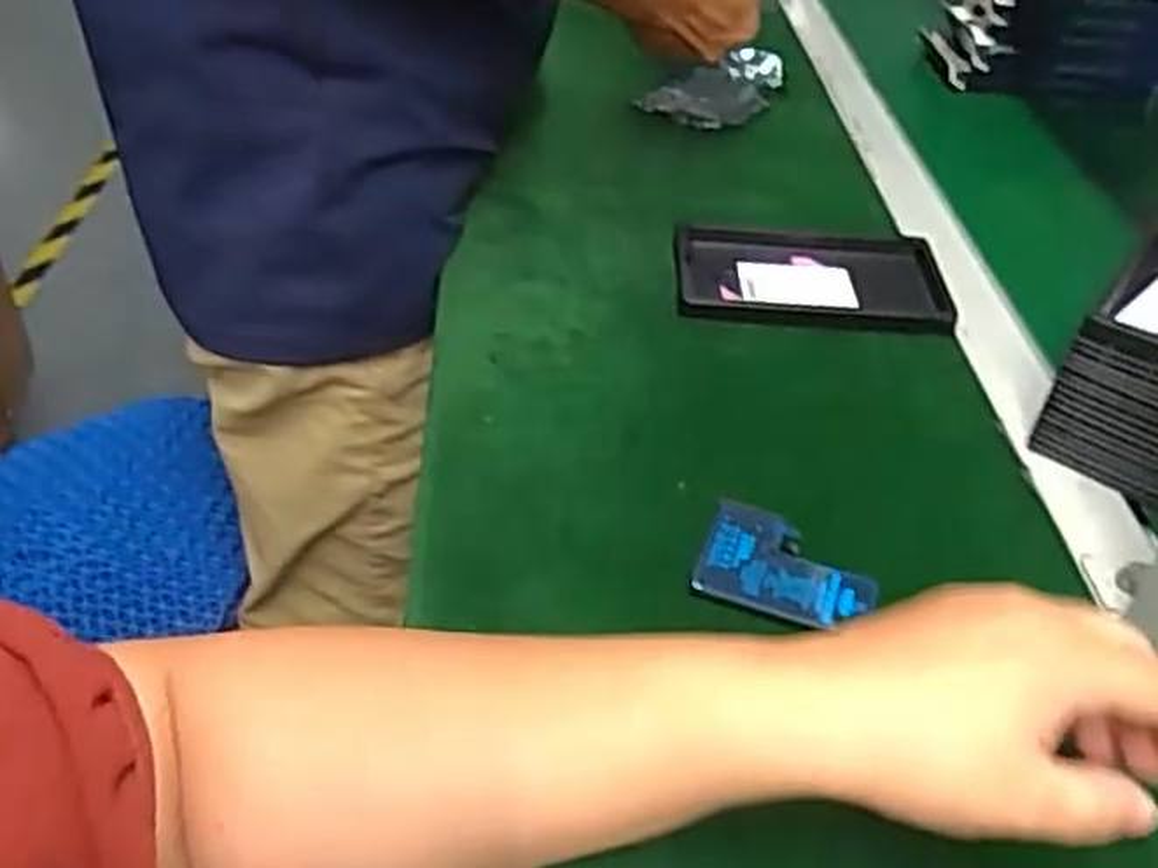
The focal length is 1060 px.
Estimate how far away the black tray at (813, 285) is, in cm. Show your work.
Edge pixels: (674, 272), (945, 289)
Actual span ≈ 16.4 cm
Apparent span = sqrt((945 - 674)^2 + (289 - 272)^2) = 272 px
Depth = focal length * actual span / apparent span = 1060 * 16.4 / 272 = 63.9 cm
